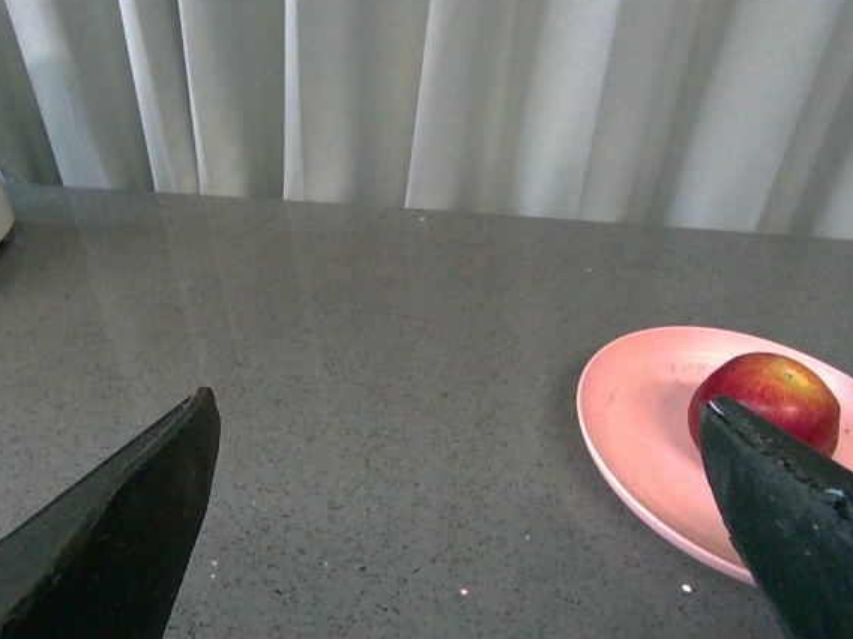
remaining gripper advance to the apple?
[A] 678 mm [B] 202 mm [C] 371 mm [D] 1242 mm
Answer: B
how far sideways is the apple from the tool tip
[A] 215 mm right [B] 215 mm left
Answer: A
